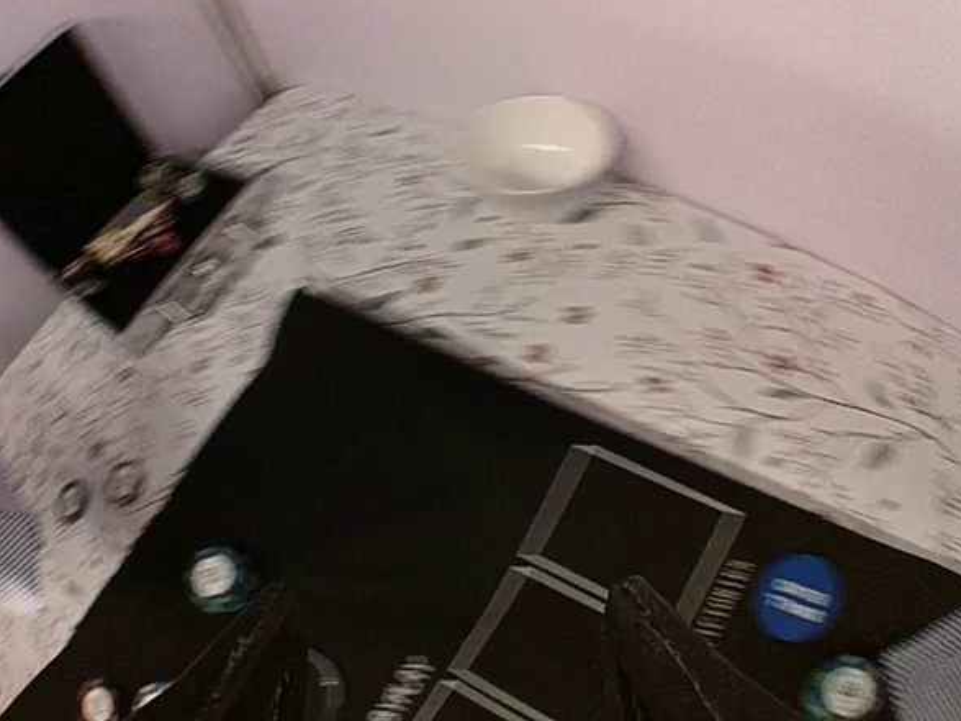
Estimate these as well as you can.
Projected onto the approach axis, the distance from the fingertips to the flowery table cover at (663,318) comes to 26.5 cm.
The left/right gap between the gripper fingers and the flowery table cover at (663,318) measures 14.7 cm to the right.
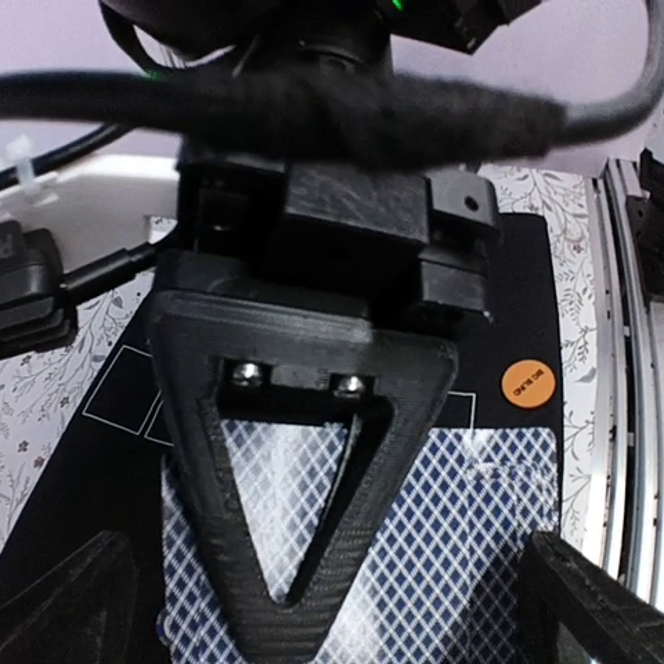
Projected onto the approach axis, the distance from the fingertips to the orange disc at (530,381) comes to 27.3 cm.
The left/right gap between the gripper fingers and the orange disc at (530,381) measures 18.2 cm to the right.
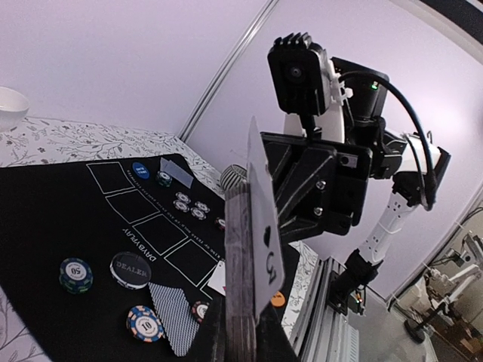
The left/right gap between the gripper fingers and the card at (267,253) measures 0.8 cm to the right.
